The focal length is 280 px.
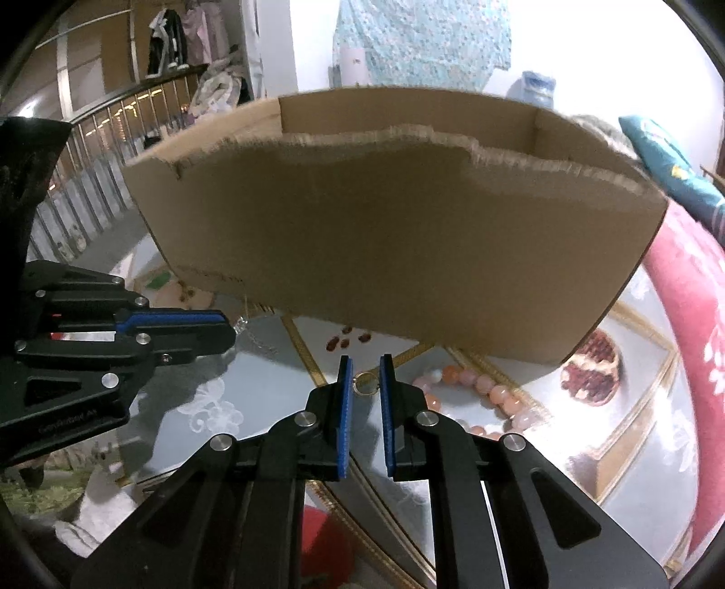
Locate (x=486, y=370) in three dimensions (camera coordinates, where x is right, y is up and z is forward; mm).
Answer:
(63, -39, 137)

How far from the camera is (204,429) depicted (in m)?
0.12

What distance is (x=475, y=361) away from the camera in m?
0.14

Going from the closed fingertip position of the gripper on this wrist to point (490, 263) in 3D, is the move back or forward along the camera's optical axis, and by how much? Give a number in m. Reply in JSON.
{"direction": "back", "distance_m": 0.028}

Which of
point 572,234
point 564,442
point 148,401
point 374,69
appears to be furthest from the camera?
point 374,69

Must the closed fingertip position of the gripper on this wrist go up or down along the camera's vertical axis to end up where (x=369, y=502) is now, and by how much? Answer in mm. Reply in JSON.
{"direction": "down", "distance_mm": 54}

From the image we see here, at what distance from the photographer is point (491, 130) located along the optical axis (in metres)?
0.23

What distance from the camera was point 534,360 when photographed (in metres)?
0.14

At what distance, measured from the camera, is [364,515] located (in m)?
0.09

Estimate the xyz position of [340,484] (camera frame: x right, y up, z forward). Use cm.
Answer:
(-1.4, -8.4, 10.4)

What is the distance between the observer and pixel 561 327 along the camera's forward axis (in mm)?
113

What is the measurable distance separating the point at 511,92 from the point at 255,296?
83.43 inches

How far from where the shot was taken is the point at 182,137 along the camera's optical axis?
0.15 m

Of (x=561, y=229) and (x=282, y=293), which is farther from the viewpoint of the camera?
(x=282, y=293)

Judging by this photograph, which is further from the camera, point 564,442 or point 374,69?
point 374,69

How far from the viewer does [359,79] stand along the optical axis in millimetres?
1522

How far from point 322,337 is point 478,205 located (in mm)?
110

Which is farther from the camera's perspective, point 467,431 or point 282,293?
point 282,293

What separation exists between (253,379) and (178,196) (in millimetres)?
125

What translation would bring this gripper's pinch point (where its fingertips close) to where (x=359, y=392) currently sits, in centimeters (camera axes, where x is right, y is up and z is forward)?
(-0.6, -1.0, 0.0)

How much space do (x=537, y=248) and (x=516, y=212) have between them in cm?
1.8

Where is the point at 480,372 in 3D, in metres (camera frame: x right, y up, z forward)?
(0.059, -0.040, 0.136)

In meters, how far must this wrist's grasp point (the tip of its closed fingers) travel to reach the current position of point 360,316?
0.04

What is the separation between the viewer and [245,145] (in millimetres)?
105

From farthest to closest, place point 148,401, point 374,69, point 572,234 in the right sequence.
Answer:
1. point 374,69
2. point 148,401
3. point 572,234

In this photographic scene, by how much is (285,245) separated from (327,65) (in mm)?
2072

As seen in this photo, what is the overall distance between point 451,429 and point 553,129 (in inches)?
8.99
